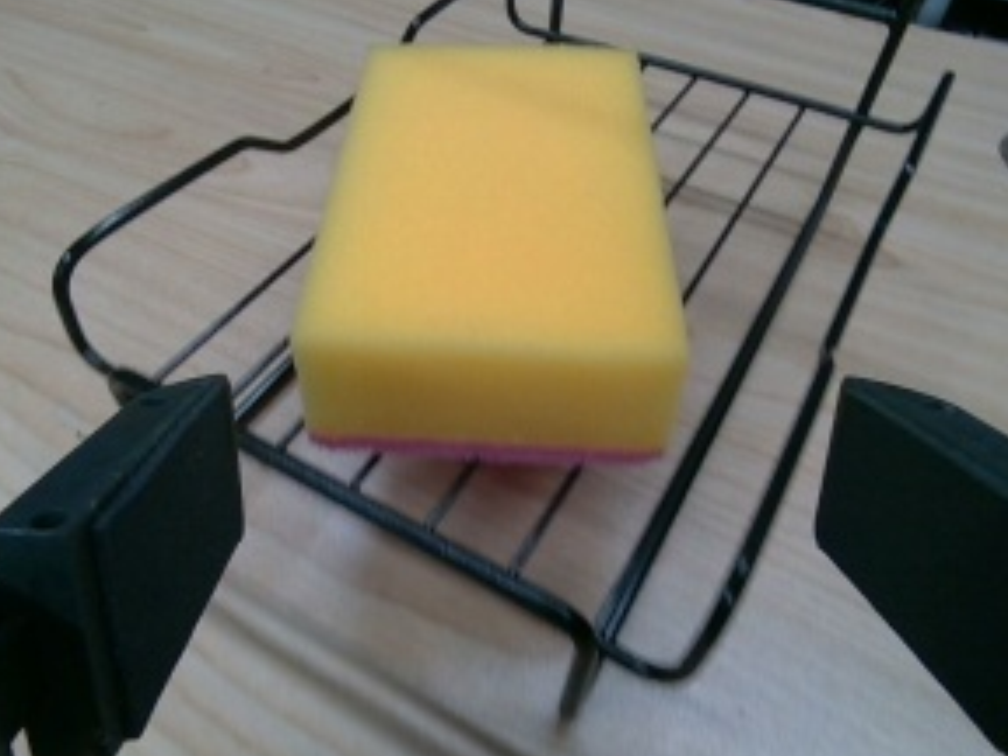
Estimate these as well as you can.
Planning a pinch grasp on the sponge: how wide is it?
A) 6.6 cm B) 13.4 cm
A)
